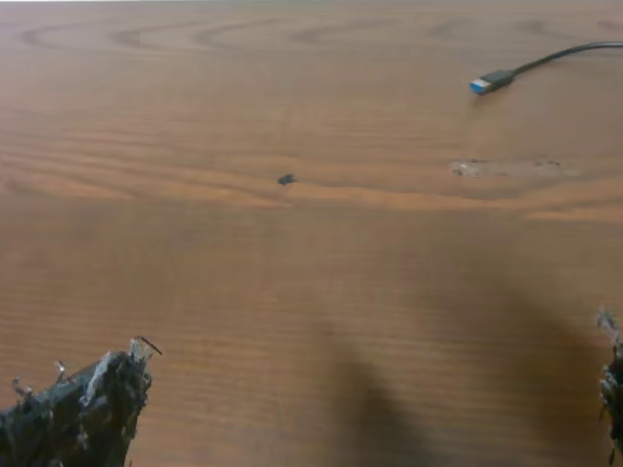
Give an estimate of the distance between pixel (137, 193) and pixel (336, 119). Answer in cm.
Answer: 15 centimeters.
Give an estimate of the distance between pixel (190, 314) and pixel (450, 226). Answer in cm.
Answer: 15 centimeters.
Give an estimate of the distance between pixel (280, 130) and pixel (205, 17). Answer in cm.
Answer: 25 centimeters.
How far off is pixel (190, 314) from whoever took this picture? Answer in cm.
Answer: 25 centimeters.
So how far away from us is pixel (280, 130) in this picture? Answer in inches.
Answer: 14 inches.
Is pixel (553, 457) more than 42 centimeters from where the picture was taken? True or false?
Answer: False.
